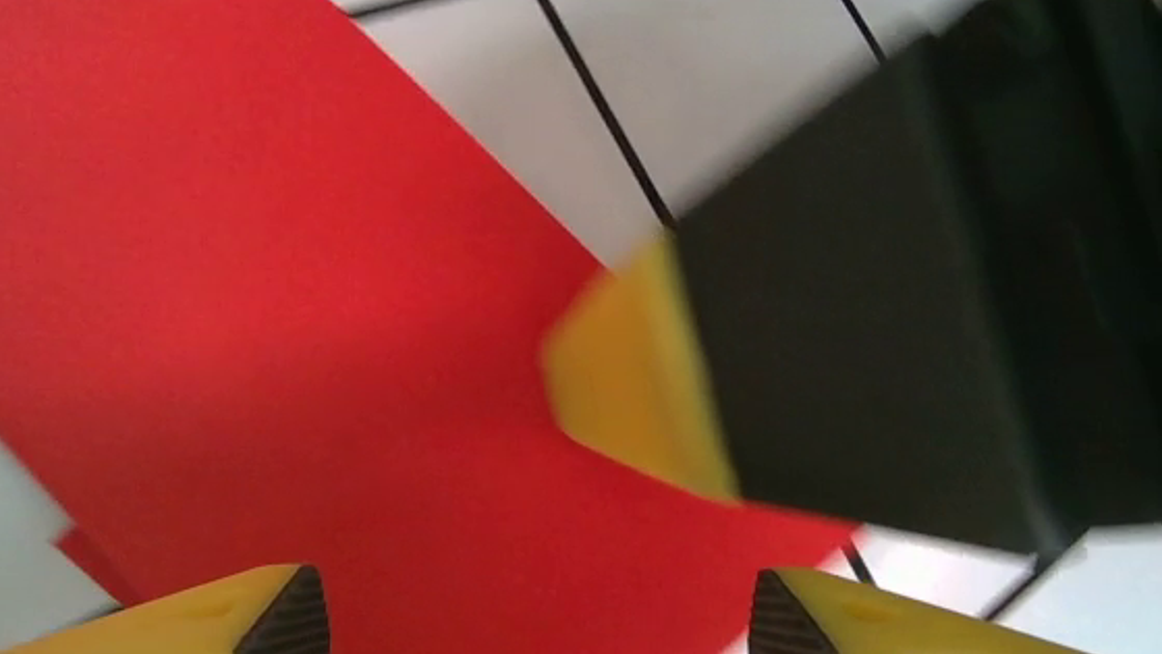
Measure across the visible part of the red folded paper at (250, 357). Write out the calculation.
Real size ≈ 11.4 cm
Opposite edges: (74, 525), (476, 144)
Size in pixels = √((476 − 74)² + (525 − 144)²) = 554 px
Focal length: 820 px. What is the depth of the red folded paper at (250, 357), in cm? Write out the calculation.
Distance from the camera = focal length × real size ÷ size in pixels = 820 × 11.4 ÷ 554 = 16.9 cm
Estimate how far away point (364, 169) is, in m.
0.18
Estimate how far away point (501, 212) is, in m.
0.19
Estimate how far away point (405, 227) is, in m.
0.18
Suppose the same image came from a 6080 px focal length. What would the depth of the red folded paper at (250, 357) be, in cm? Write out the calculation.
Distance from the camera = focal length × real size ÷ size in pixels = 6080 × 11.4 ÷ 554 = 125.1 cm
